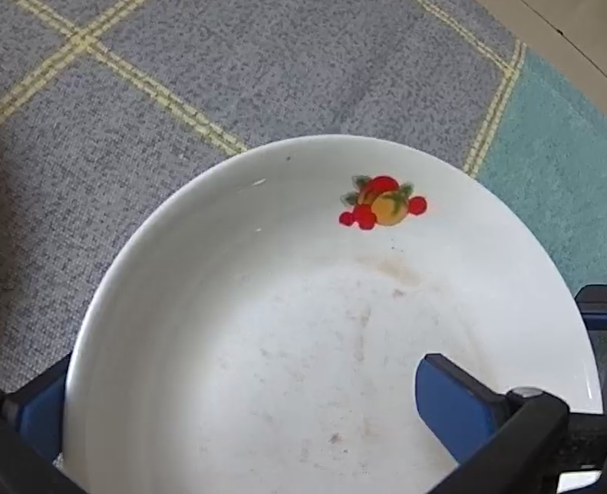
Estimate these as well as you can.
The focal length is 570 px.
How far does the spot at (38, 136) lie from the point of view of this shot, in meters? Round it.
roughly 0.18 meters

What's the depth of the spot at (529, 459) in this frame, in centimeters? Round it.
roughly 8 centimeters

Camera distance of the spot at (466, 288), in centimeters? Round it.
roughly 20 centimeters

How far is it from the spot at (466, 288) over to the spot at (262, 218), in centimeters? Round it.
roughly 8 centimeters

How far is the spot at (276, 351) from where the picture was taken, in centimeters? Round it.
roughly 17 centimeters

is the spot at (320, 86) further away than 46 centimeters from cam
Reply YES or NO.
NO

